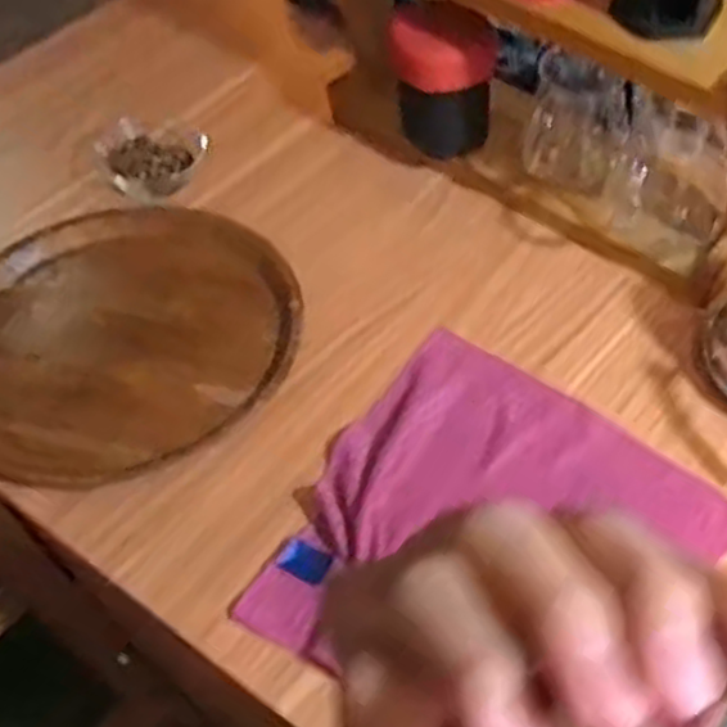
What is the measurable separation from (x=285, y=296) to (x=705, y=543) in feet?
1.339

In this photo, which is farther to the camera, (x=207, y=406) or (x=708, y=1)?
(x=207, y=406)

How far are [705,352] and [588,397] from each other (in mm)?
105

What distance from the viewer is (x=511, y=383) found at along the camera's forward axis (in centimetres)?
74.4

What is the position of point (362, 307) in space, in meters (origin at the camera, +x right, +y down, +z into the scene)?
(0.004, -0.045, 0.808)

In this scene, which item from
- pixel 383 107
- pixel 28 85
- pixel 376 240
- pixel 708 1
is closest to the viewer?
pixel 708 1

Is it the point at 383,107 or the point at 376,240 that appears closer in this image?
the point at 376,240

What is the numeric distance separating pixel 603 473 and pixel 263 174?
475 mm

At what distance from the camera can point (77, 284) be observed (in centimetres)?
87.8

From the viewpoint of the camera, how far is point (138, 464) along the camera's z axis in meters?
0.750

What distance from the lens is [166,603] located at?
0.670 metres

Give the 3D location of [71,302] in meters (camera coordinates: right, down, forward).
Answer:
(-0.244, -0.046, 0.862)

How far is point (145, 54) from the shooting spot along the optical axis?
109.1 centimetres

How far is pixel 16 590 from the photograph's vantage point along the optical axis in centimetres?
92.7

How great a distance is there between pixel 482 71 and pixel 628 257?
0.682 ft

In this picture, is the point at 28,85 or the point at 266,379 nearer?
the point at 266,379

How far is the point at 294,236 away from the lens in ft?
2.933

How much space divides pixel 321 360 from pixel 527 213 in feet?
0.789

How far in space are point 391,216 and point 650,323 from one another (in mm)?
270

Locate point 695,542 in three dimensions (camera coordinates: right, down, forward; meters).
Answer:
(0.239, 0.128, 0.621)

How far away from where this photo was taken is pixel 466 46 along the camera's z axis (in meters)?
0.838

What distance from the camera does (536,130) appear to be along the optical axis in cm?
78.8

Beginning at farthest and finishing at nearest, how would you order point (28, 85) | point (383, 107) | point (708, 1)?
point (28, 85) → point (383, 107) → point (708, 1)
